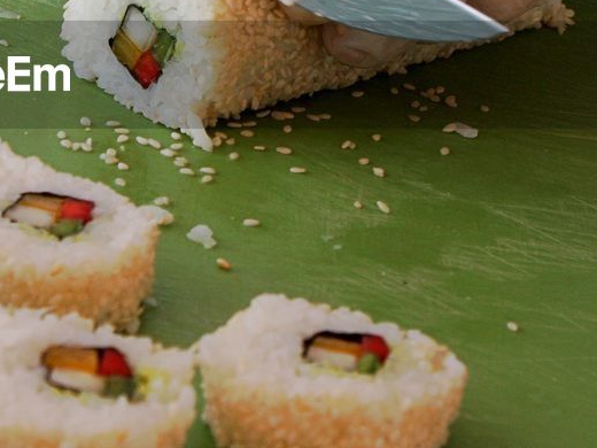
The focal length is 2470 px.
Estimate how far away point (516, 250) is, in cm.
48.9
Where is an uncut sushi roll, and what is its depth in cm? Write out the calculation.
Pixel: (203, 35)
Endpoints: (66, 17), (560, 25)
Size in the image = √((560 - 66)² + (25 - 17)²) = 494 px
True size ≈ 10.5 cm
Depth = focal length × true size / size in the image = 2470 × 10.5 / 494 = 52.5 cm
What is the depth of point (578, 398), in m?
0.447
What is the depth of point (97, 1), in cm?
53.4
